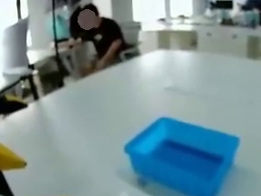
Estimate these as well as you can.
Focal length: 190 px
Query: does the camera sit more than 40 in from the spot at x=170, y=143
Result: no
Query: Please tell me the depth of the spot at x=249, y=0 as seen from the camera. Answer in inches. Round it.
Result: 160 in
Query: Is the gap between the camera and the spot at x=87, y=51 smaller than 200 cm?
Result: no
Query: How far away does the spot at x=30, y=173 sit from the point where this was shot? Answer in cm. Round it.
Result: 38 cm
